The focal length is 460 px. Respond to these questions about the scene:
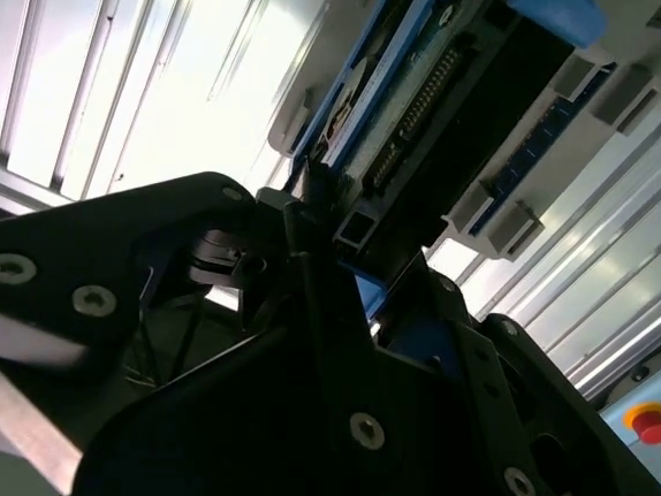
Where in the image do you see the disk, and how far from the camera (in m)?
[450, 100], 0.100 m

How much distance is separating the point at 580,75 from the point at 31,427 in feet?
1.040

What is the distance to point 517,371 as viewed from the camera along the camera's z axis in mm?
107

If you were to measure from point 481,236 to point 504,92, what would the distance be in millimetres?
271

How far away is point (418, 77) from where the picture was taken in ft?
0.347

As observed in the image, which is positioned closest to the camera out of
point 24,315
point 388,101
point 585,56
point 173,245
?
point 24,315

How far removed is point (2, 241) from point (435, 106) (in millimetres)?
87

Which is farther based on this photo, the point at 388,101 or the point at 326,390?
the point at 388,101

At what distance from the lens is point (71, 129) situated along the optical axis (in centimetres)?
31.9

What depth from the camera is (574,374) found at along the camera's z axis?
44.7 cm

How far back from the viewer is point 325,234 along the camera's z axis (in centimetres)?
11.3

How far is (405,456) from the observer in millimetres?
70

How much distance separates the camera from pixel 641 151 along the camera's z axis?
32.7 centimetres

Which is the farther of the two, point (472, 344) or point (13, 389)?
point (472, 344)

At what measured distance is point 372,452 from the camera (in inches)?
2.50

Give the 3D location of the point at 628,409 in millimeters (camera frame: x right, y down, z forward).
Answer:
(265, 143, 411)

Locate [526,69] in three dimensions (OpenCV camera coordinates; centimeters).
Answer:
(4.1, -3.7, 9.5)

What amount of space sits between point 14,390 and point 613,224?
0.401 m
